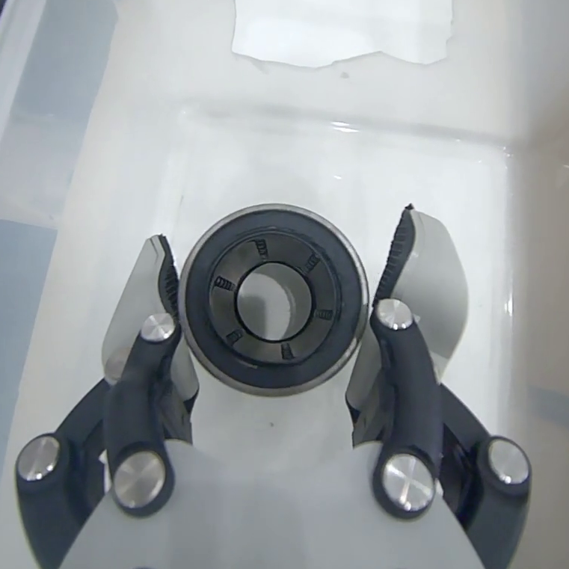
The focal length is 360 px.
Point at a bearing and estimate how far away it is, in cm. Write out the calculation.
Location: (274, 351)
Opposite edges: (275, 205), (275, 395)
Apparent size = 395 - 205 = 190 px
Physical size ~ 5.2 cm
Depth = focal length * physical size / apparent size = 360 * 5.2 / 190 = 9.9 cm
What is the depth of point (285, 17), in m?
0.125
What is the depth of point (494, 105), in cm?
15.6
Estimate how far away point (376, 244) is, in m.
0.171
